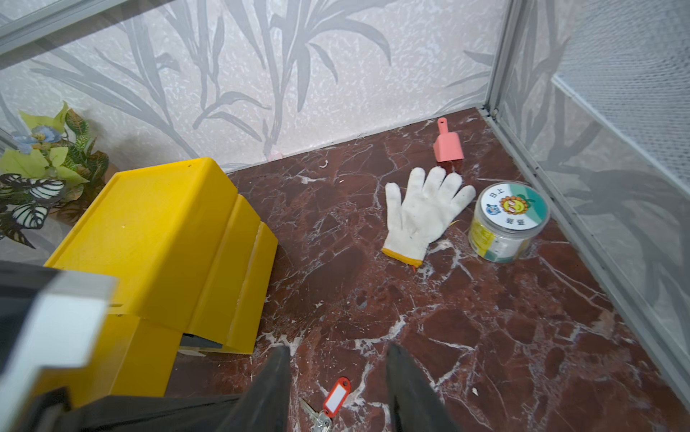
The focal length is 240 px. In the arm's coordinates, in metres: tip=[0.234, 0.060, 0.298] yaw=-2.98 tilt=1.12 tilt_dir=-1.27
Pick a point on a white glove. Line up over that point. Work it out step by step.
White glove: pixel (420, 219)
Spot straight below the gripper: (398, 396)
Error right in the image ~ 0.077 m
Error up in the image ~ 0.252 m
Image right, in the arm's axes = (cos(yaw), sin(yaw)) = (cos(-2.98), sin(-2.98)) = (-0.987, -0.161)
Image up, in the arm's axes = (-sin(yaw), cos(yaw)) = (0.161, -0.987)
Move = error right * image right + error up * image up = 0.077 * (-0.987, -0.161) + 0.252 * (0.161, -0.987) = (-0.035, -0.261) m
Target = tip + move = (0.234, 0.060) + (-0.035, -0.261) = (0.199, -0.201) m
Distance to move = sqrt((-0.035)**2 + (-0.261)**2) = 0.263 m
Lined up to begin with (within 0.02 m)? 0.263 >= 0.02, so no
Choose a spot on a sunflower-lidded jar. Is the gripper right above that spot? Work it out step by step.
Sunflower-lidded jar: pixel (511, 209)
Spot straight below the gripper: (398, 396)
Error right in the image ~ 0.188 m
Error up in the image ~ 0.193 m
Image right, in the arm's axes = (cos(yaw), sin(yaw)) = (cos(-2.98), sin(-2.98)) = (-0.987, -0.161)
Image up, in the arm's axes = (-sin(yaw), cos(yaw)) = (0.161, -0.987)
Move = error right * image right + error up * image up = 0.188 * (-0.987, -0.161) + 0.193 * (0.161, -0.987) = (-0.154, -0.221) m
Target = tip + move = (0.234, 0.060) + (-0.154, -0.221) = (0.080, -0.161) m
Distance to move = sqrt((-0.154)**2 + (-0.221)**2) = 0.269 m
Lined up (within 0.02 m)? 0.269 >= 0.02, so no
